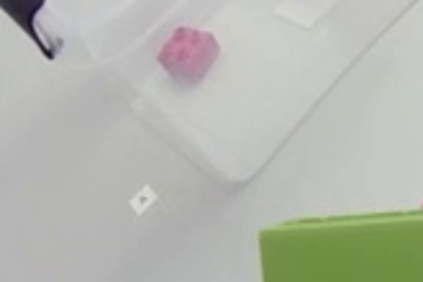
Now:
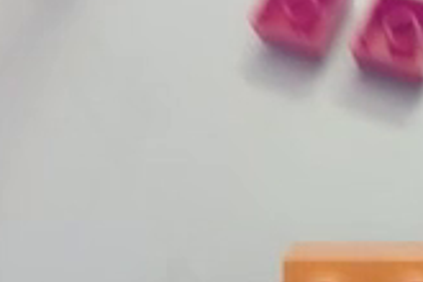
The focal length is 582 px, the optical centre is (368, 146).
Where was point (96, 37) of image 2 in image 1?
[259, 224]
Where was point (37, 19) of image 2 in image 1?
[207, 194]
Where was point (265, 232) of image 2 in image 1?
out of view
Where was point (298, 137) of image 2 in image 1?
out of view
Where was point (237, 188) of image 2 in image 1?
out of view
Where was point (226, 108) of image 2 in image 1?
out of view
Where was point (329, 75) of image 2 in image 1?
out of view
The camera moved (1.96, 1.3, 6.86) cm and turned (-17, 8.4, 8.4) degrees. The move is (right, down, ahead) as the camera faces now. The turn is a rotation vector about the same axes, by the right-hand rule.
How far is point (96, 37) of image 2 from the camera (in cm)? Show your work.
Same point in image 1: (259, 224)
Lens distortion: too large to triangulate
Depth by eye ~ 26.2 cm
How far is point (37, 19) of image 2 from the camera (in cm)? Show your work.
Same point in image 1: (207, 194)
Lens distortion: too large to triangulate
Depth by eye ~ 26.9 cm
